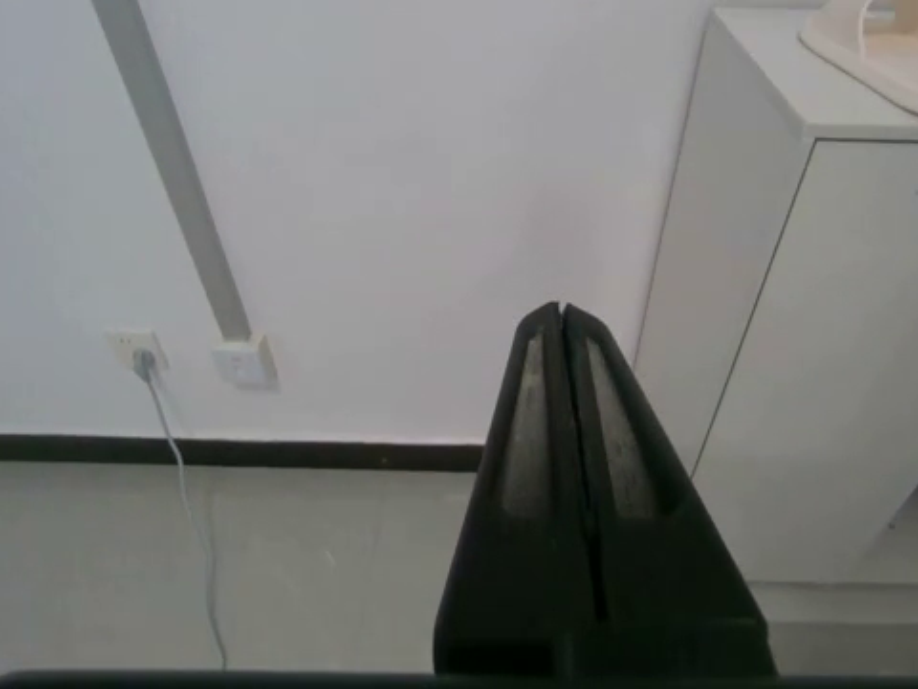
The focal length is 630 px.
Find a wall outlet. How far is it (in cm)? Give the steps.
Location: (241, 356)
Edges: (220, 371), (272, 359)
Span in pixels = √((272 − 220)² + (371 − 359)²) = 53 px
Actual span ≈ 6.5 cm
Depth = focal length × actual span / span in pixels = 630 × 6.5 / 53 = 77.3 cm
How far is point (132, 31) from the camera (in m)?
0.518
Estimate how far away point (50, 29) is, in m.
0.517
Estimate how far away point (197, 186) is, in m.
0.609
